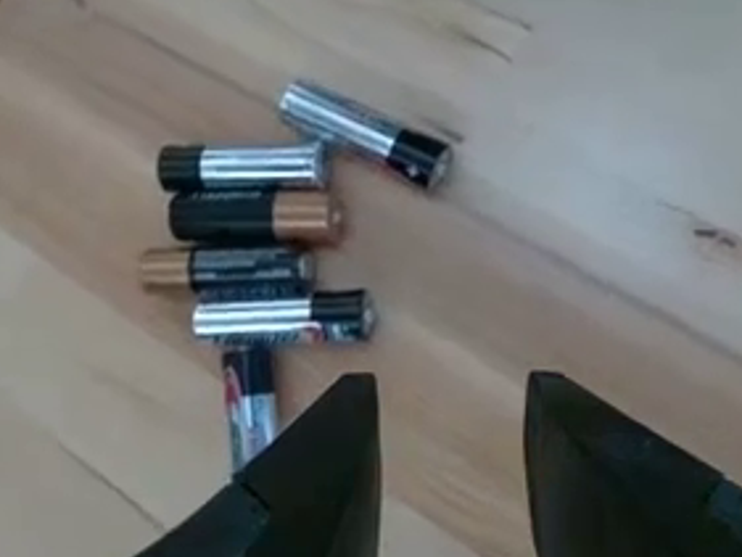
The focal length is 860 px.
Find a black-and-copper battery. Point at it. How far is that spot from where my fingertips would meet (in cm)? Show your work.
Where the fingertips would meet: at (449, 417), depth ≈ 10.9 cm
Black-and-copper battery: at (244, 217), depth ≈ 23.8 cm
Ahead = object depth − fingertip depth = 23.8 − 10.9 = 12.9 cm
Right of the fingertips ≈ -4.4 cm
Down from the fingertips ≈ -3.4 cm
Straight-line distance = √(ahead² + right² + down²) = √(12.9² + (-4.4)² + (-3.4)²) = 14.0 cm
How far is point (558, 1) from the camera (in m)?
0.236
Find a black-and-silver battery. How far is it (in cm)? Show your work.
Location: (328, 117)
Edge pixels: (284, 97), (445, 171)
Size in the image = √((445 − 284)² + (171 − 97)²) = 177 px
Actual size ≈ 5.1 cm
Depth = focal length × actual size / size in the image = 860 × 5.1 / 177 = 24.8 cm
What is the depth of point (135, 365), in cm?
25.5
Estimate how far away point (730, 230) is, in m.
0.218
